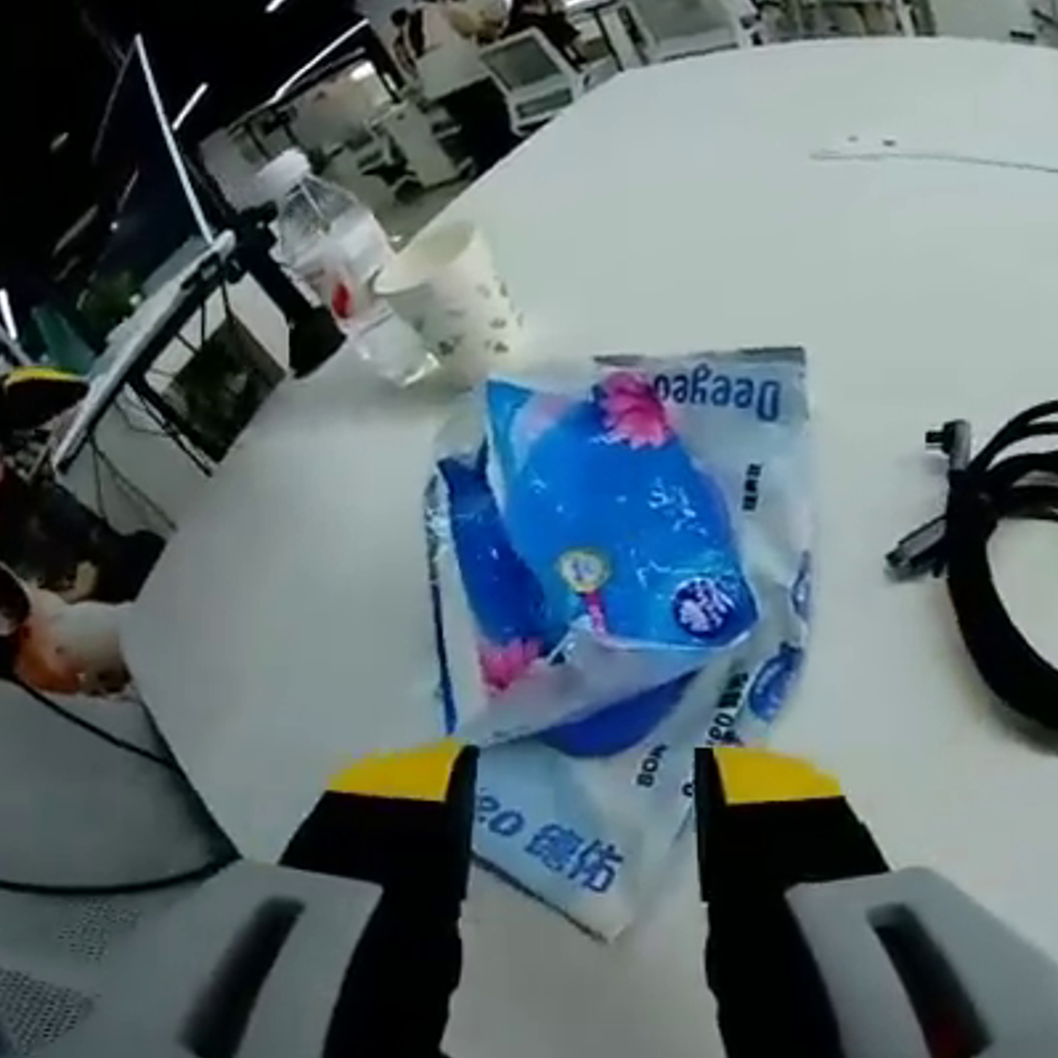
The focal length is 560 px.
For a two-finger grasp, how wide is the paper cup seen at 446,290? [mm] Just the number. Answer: 53
